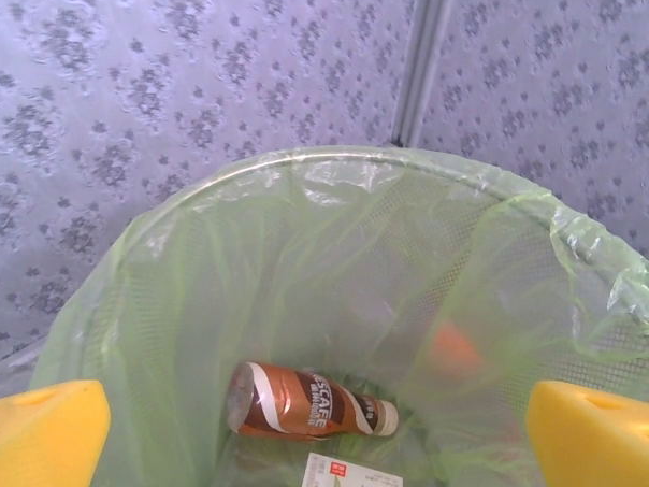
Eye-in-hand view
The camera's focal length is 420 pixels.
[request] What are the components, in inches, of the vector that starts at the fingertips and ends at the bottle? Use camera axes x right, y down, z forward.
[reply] (-1.2, 3.5, 9.6)
